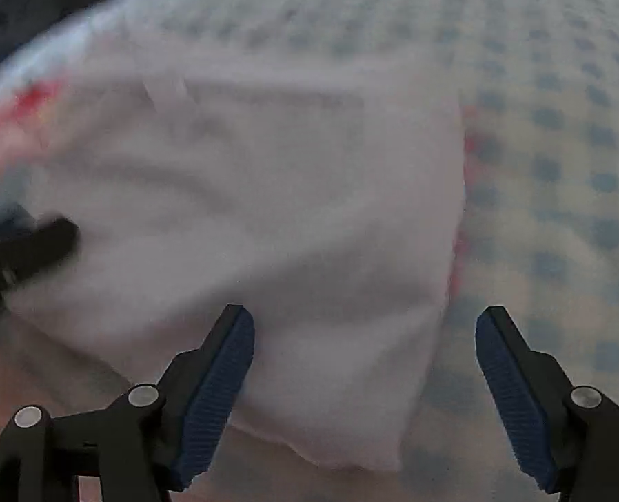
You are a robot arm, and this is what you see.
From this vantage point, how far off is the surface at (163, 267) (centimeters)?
12.9 centimeters
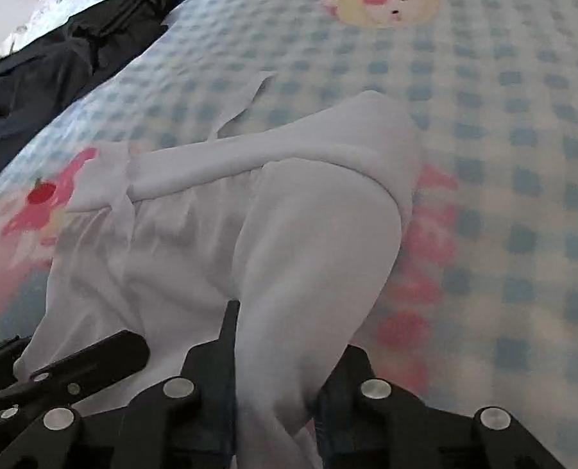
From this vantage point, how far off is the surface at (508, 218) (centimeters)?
16.0 centimeters
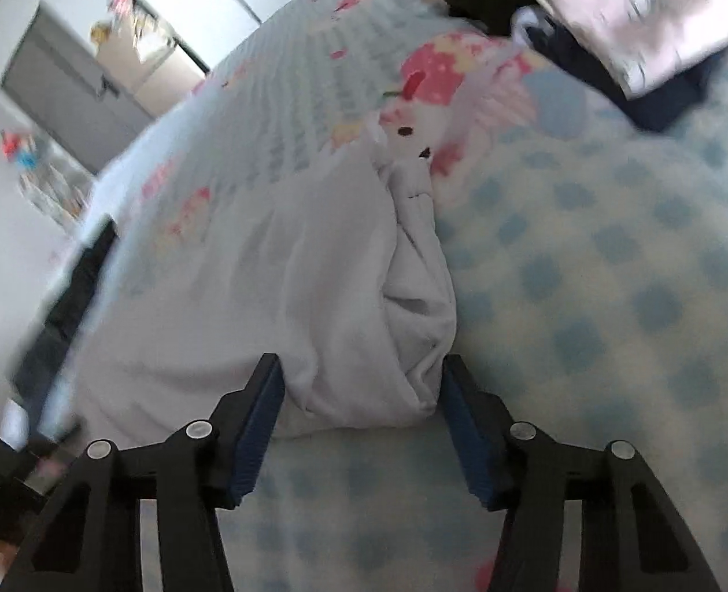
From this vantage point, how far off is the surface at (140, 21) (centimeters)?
124.3 centimeters
